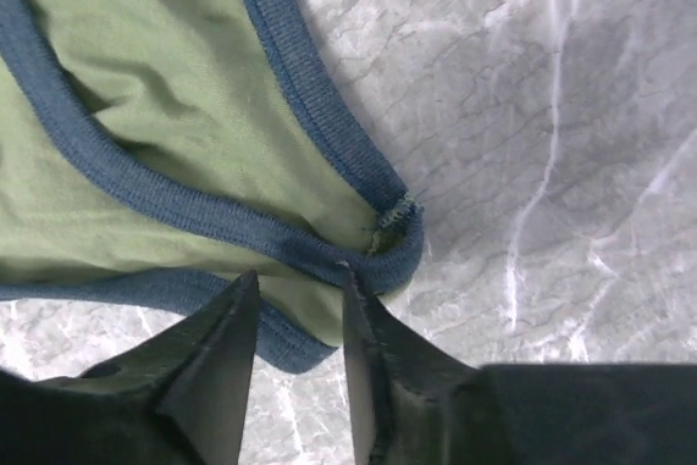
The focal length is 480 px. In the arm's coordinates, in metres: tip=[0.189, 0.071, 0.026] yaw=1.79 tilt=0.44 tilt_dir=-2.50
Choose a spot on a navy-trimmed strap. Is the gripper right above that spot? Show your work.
Navy-trimmed strap: at (144, 191)
Spot straight below the gripper: (304, 272)
Offset right in the picture ≈ -0.051 m
Offset up in the picture ≈ 0.026 m
Picture right, in the arm's axes = (cos(yaw), sin(yaw)) = (cos(1.79), sin(1.79)) = (-0.217, 0.976)
Picture up, in the arm's axes = (-sin(yaw), cos(yaw)) = (-0.976, -0.217)
Move = offset right × picture right + offset up × picture up = -0.051 × (-0.217, 0.976) + 0.026 × (-0.976, -0.217) = (-0.014, -0.055) m
New position = tip + move = (0.189, 0.071) + (-0.014, -0.055) = (0.175, 0.016) m
Distance to move = √((-0.014)² + (-0.055)²) = 0.057 m
Lined up (within 0.02 m)? 0.057 ≥ 0.02, so no
